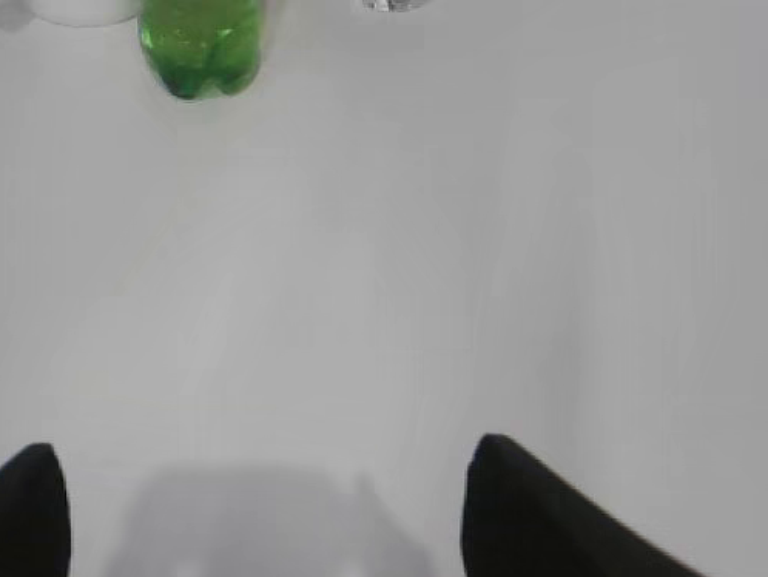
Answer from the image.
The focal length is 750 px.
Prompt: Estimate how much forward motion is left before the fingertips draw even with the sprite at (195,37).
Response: 26.5 cm

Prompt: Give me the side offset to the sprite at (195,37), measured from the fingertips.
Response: 2.9 cm left

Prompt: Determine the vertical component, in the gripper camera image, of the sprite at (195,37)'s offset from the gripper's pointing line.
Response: 5.7 cm up

